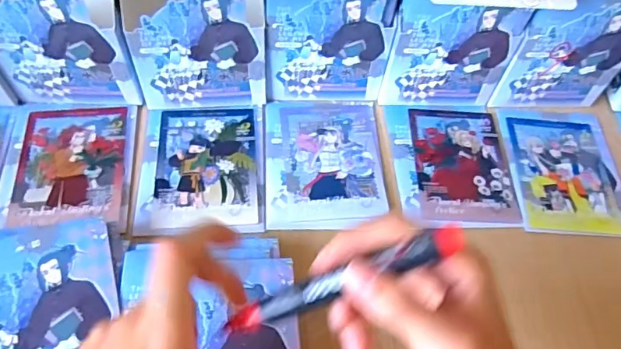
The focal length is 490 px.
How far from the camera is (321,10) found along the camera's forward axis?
0.411 metres

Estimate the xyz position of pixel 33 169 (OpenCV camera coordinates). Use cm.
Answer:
(-24.5, -0.4, 43.6)

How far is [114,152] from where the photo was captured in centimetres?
44.9

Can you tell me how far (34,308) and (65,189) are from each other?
11.9 centimetres

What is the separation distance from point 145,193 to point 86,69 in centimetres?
12.3

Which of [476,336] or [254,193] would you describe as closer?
[476,336]

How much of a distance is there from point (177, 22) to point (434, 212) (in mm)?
273

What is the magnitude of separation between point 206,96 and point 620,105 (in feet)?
1.426

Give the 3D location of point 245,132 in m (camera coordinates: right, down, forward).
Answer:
(-0.063, -0.041, 0.476)

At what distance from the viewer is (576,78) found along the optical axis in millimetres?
486

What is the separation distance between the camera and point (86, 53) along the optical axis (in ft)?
1.389

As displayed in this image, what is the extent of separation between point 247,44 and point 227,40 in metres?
0.017

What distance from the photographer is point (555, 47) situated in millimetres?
451

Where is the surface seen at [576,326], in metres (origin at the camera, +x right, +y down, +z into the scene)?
(0.219, 0.125, 0.402)

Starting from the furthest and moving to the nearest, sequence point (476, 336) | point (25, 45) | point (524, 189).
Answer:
point (524, 189), point (25, 45), point (476, 336)

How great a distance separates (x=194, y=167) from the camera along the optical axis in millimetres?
449

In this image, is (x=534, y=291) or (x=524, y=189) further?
(x=524, y=189)

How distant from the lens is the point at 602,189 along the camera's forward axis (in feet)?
1.522

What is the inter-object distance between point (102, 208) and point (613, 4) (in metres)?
0.467

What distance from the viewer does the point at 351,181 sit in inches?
17.81

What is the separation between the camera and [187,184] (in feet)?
1.445

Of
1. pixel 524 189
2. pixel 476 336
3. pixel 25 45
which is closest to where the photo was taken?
pixel 476 336

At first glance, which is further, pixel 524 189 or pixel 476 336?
pixel 524 189
